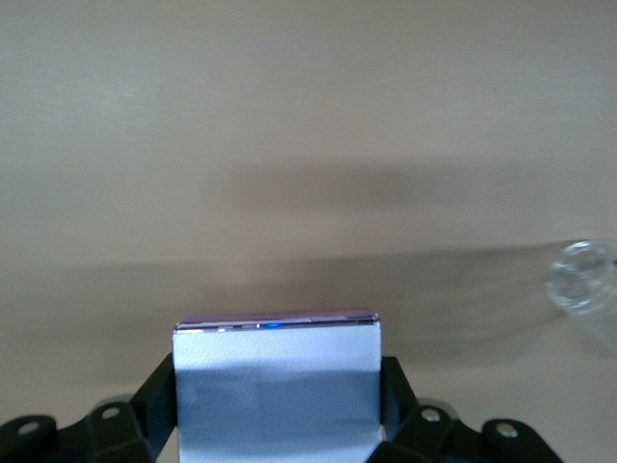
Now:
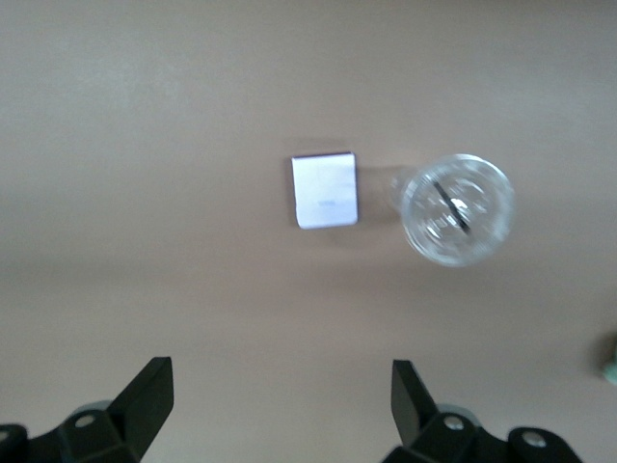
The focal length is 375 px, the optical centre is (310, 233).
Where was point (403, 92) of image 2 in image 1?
[595, 126]
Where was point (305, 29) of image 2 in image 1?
[448, 24]
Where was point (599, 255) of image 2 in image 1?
out of view
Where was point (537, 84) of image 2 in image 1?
out of view
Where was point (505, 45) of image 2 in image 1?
out of view
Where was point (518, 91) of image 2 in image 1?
out of view
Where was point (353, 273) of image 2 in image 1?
[495, 399]
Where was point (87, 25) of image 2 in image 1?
[54, 17]
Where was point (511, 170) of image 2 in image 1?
out of view
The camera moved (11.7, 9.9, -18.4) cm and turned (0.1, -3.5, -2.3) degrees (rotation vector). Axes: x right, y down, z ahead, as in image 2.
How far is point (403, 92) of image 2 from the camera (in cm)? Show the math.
In image 1: (595, 126)
Lens distortion: small
Corrected for the turn = (595, 126) rotated by (-0.1, 3.5, 2.3) degrees = (637, 134)
Shift in x = 637 - 403 = 234 px
Pixels from centre = 637 - 310 = 327 px
Depth = (focal length · move right - pixels from centre · move ahead) / shift = (375 · 11.7 - 327 · (-18.4)) / 234 = (4387.5 - (-6016.8)) / 234 = 10404.3 / 234 = 44.5 cm
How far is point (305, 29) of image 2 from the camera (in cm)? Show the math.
In image 1: (448, 24)
Lens distortion: small
Corrected for the turn = (448, 24) rotated by (-0.1, 3.5, 2.3) degrees = (483, 26)
Shift in x = 483 - 305 = 178 px
Pixels from centre = 483 - 310 = 173 px
Depth = (focal length · move right - pixels from centre · move ahead) / shift = (375 · 11.7 - 173 · (-18.4)) / 178 = (4387.5 - (-3183.2)) / 178 = 7570.7 / 178 = 42.5 cm
